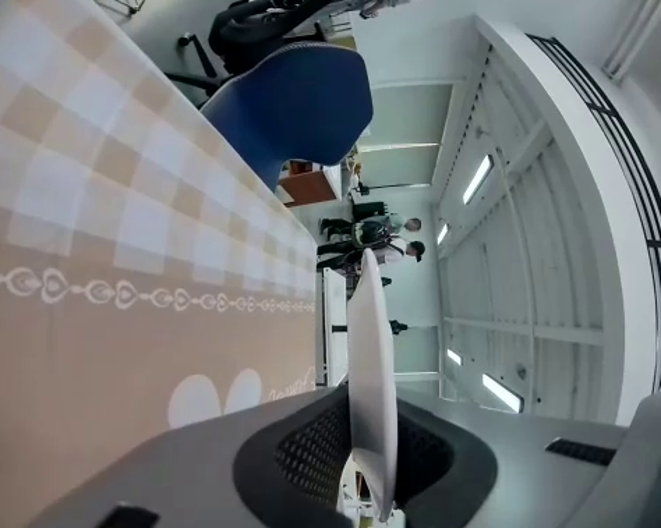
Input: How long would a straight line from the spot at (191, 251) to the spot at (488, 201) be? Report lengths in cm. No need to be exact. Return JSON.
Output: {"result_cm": 362}
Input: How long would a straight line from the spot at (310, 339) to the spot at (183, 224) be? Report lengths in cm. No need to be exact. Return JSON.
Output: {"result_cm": 33}
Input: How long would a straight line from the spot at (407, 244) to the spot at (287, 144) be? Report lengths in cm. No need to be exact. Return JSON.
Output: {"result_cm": 197}
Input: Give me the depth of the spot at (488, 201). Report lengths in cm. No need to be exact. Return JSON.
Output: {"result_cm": 262}
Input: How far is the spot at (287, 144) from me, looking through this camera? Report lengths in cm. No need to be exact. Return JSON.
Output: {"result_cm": 74}
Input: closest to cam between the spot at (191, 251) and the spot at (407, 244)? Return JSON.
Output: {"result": "spot at (191, 251)"}
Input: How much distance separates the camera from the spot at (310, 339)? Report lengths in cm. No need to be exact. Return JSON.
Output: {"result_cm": 42}
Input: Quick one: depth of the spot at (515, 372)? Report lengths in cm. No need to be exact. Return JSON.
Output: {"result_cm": 197}
